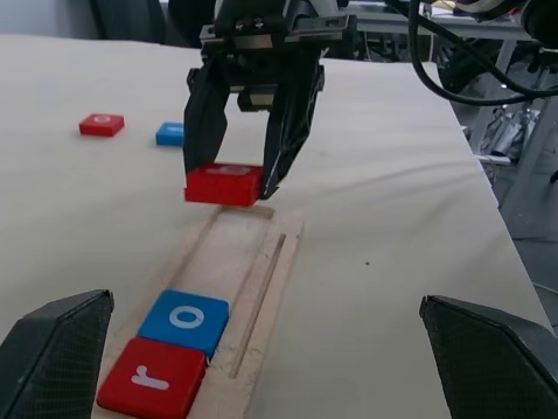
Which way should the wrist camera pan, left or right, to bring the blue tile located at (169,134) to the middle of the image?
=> Left
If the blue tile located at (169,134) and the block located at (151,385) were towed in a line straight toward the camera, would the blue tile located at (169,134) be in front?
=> No
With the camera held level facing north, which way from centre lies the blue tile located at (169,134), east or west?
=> West
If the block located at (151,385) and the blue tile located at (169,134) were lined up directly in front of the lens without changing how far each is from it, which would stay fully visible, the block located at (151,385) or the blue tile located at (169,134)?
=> The block
